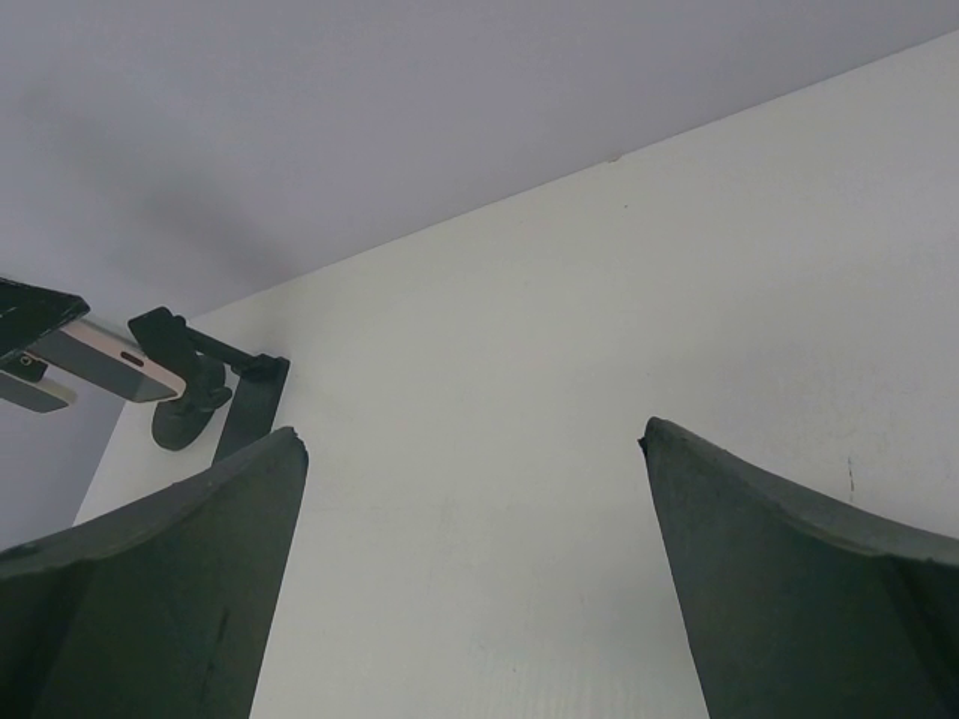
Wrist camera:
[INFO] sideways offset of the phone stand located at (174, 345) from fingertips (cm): left: 25.8
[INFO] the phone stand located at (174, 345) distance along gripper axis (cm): 24.4
